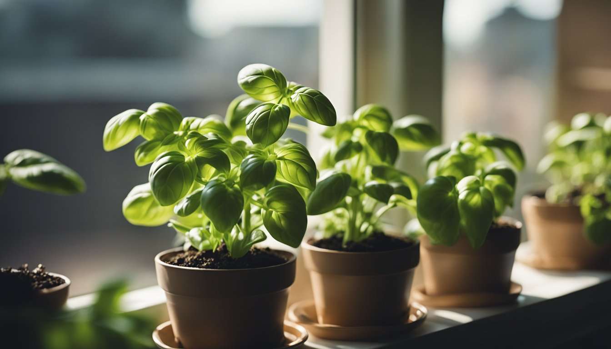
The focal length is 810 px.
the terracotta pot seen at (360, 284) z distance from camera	684 mm.
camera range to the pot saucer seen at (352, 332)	687 mm.
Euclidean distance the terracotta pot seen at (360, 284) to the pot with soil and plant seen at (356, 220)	69 mm.
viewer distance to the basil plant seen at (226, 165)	601 mm.
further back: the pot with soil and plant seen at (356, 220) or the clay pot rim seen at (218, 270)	The pot with soil and plant.
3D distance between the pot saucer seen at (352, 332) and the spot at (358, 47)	339 mm.
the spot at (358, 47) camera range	885 mm.
